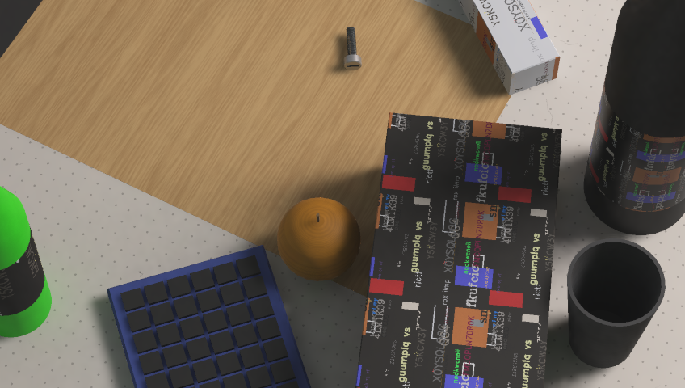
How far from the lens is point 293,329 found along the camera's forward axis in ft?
5.03

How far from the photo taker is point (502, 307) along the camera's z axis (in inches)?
56.95

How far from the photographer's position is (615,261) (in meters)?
1.48

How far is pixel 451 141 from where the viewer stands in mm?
1517

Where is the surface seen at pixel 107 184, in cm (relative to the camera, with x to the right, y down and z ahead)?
(-19.4, -0.8, 159.6)

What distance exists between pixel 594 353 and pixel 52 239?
0.45 m

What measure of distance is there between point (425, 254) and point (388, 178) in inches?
2.81

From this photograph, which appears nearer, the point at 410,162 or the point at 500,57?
the point at 410,162

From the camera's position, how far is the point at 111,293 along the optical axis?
1533 millimetres

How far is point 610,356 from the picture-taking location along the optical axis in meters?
1.49

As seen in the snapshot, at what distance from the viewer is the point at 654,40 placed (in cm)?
135.8

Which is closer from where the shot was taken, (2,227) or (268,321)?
(2,227)

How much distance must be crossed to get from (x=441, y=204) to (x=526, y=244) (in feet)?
0.24

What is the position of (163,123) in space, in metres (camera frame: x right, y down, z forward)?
(-0.150, -0.059, 1.624)

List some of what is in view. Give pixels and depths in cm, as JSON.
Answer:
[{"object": "bolt", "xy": [352, 56], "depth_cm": 163.7}]

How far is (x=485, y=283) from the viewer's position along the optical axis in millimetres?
1456

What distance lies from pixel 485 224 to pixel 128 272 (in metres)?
0.29

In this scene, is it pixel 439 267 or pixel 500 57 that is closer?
pixel 439 267
